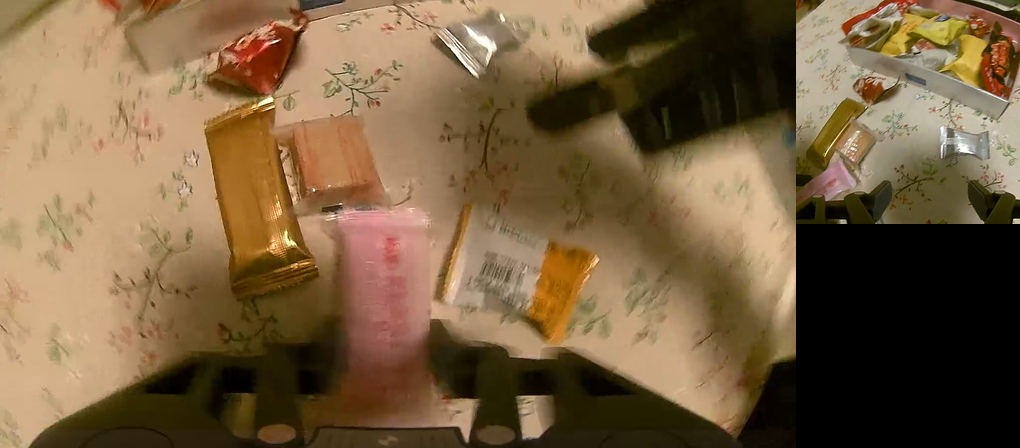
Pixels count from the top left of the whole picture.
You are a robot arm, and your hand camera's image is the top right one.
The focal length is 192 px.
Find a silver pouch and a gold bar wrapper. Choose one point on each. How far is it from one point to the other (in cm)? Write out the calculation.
Silver pouch: pixel (964, 142), depth ≈ 22.4 cm
Gold bar wrapper: pixel (833, 132), depth ≈ 23.4 cm
Offset in the image plane ≈ 17.1 cm
Depth offset = 23.4 − 22.4 = 1.0 cm
Straight-line distance = √(offset in the image plane² + depth offset²) = √(17.1² + 1.0²) = 17.1 cm
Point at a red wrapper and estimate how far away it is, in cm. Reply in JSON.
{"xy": [870, 88], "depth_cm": 23.9}
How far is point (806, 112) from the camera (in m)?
0.257
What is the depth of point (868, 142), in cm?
22.4
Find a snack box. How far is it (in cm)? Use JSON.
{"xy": [931, 80], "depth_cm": 24.2}
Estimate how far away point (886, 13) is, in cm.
27.2
